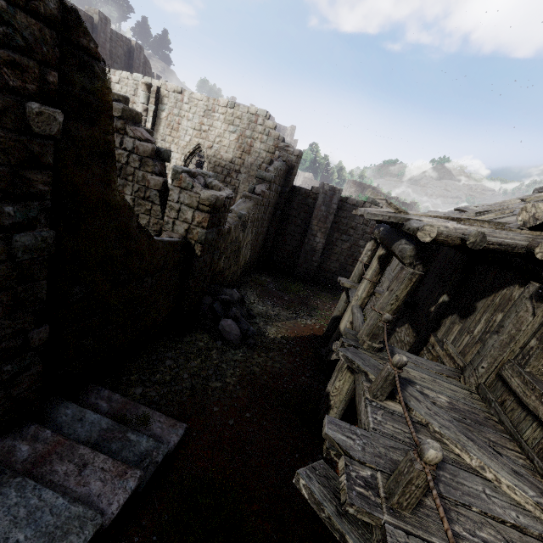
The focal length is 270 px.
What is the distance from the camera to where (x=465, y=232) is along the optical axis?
15.7ft

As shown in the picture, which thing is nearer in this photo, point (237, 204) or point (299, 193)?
point (237, 204)

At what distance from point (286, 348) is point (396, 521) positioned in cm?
701

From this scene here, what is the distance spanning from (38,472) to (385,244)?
7.70 metres

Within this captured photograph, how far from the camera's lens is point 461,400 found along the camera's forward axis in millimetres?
4758

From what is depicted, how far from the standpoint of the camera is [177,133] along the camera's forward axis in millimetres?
17375

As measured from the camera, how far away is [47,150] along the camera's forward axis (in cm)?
316

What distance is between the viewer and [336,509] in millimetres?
2791

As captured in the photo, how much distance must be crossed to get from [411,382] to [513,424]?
1.50 m

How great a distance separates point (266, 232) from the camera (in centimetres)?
1681

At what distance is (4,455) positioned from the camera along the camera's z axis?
3.66 metres

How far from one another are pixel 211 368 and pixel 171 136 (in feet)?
52.4

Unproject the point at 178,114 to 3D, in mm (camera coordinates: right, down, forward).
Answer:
(-5849, -9856, 17094)

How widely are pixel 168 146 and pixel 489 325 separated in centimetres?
1894

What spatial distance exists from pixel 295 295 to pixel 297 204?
6268mm

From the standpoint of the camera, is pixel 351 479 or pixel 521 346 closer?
pixel 351 479

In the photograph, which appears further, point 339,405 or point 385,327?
point 339,405

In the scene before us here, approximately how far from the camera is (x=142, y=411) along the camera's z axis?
543 cm

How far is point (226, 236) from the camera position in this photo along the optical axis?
10383mm

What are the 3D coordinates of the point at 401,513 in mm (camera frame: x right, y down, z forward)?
(1259, 2342, 2625)

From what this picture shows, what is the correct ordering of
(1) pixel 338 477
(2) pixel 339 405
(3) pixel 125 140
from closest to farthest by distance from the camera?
(1) pixel 338 477, (2) pixel 339 405, (3) pixel 125 140

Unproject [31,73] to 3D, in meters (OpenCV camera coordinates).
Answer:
(-2.45, -2.02, 2.77)

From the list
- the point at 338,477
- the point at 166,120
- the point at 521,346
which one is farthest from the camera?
the point at 166,120
